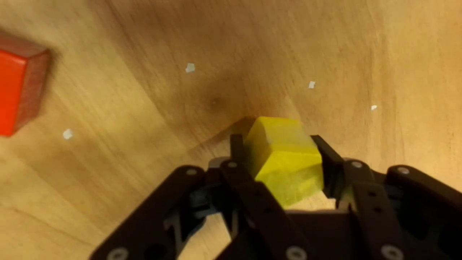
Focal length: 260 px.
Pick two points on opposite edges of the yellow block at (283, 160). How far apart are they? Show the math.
Actual span ≈ 5.4 cm
Edges: (255, 121), (309, 195)
Span in pixels = √((309 - 255)² + (195 - 121)²) = 92 px
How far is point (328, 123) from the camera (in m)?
0.20
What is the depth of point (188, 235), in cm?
11.3
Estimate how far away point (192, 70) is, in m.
0.17
